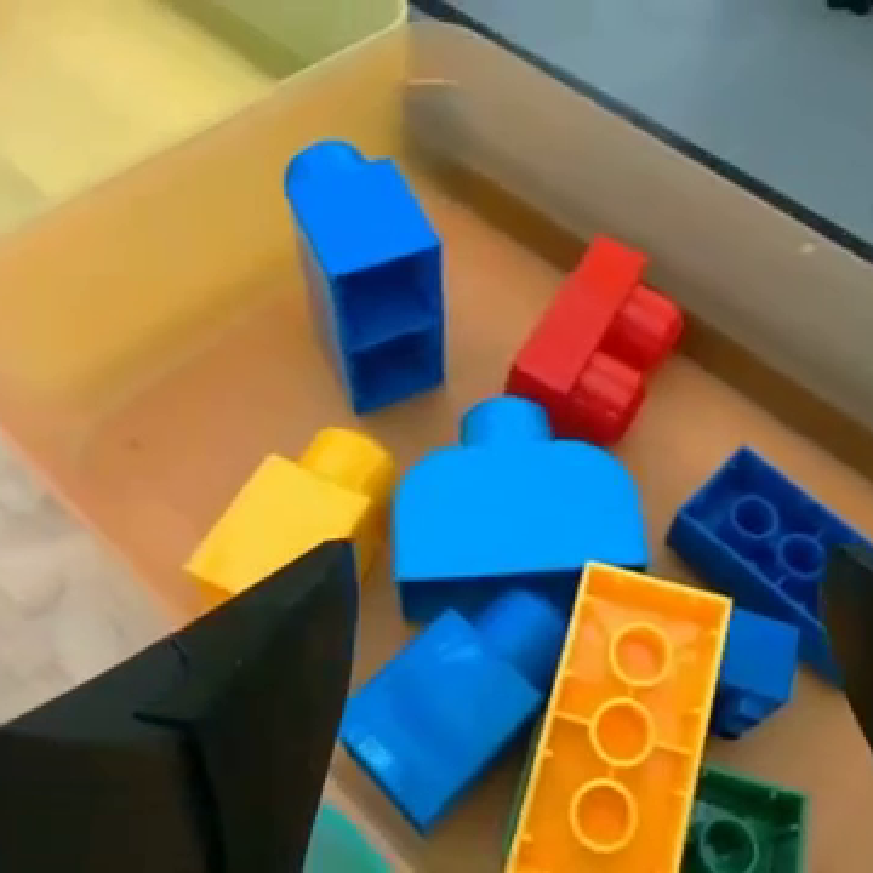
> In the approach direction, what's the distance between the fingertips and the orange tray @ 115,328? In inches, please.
about 5.5 in
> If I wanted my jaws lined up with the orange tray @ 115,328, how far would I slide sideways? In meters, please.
0.135 m to the left
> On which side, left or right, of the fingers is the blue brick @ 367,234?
left
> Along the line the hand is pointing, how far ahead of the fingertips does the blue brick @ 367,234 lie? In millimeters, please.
about 121 mm
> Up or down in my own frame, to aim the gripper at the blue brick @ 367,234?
up
